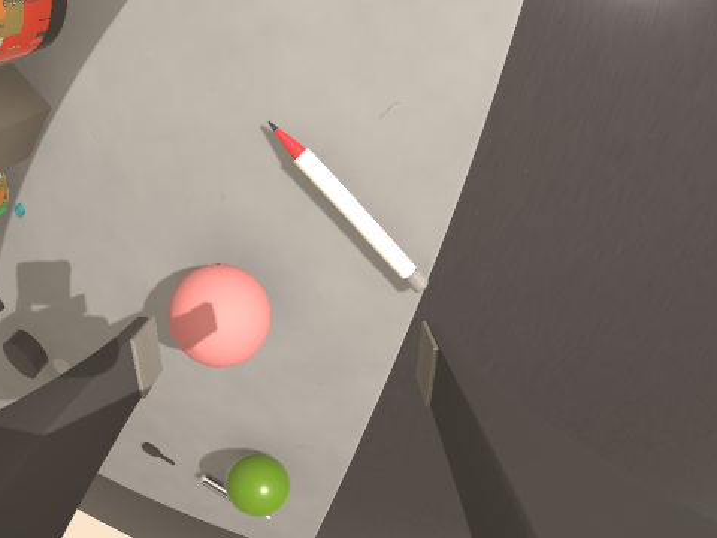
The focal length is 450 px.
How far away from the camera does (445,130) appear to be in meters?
0.226

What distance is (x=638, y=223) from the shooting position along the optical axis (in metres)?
1.132

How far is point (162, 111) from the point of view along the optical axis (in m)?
0.245

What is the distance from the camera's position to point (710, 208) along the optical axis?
105.3 cm

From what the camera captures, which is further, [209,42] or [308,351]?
[308,351]

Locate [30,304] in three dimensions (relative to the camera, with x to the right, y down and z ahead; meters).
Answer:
(-0.333, 0.036, 0.375)

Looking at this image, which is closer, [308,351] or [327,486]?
[308,351]

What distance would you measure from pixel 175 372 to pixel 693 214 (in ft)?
4.503

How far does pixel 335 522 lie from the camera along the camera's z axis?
2358mm

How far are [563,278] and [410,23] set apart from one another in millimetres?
1238

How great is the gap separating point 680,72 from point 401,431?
1.607 m

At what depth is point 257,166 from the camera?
25.6 centimetres

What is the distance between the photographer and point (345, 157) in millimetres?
244

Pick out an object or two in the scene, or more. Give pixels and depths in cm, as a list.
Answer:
- key (60, 365): 41.5 cm
- screwdriver (215, 486): 46.5 cm
- ball (218, 316): 24.8 cm
- marker (353, 211): 24.9 cm

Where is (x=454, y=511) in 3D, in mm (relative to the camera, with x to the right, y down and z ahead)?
(510, 1253, 2081)

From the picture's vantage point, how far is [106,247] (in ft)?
1.024

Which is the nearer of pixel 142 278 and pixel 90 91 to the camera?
pixel 90 91

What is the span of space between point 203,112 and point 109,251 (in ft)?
0.484
